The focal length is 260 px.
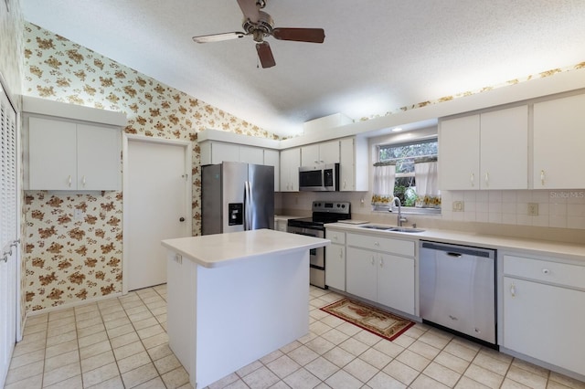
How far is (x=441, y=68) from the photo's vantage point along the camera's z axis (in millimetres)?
2576

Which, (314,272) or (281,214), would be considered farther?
(281,214)

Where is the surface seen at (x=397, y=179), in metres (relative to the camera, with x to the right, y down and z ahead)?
(1.43, -0.21, 3.60)

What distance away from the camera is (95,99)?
10.8ft

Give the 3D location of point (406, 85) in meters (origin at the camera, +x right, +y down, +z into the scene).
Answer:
(1.26, -1.21, 2.93)

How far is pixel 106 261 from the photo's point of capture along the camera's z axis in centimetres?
337

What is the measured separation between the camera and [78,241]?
318cm

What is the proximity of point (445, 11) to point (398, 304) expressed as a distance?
268 cm

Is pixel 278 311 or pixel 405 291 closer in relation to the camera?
pixel 278 311

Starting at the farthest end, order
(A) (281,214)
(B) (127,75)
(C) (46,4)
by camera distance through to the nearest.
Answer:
(A) (281,214) > (B) (127,75) > (C) (46,4)

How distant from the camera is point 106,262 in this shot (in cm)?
337

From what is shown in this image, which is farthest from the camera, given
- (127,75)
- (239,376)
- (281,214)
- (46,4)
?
(281,214)

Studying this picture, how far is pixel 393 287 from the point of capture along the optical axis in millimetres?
2836

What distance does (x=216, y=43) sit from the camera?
2852 millimetres

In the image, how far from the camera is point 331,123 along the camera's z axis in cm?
391

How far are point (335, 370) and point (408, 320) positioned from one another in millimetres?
1179

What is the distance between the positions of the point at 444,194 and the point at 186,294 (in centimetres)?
291

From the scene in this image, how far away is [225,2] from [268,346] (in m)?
2.98

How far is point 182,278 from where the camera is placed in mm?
1992

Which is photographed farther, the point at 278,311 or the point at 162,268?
the point at 162,268

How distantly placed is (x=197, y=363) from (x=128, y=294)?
2.34 meters

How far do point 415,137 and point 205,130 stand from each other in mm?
2929

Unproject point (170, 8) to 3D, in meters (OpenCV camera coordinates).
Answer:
(-1.15, -1.75, 2.48)
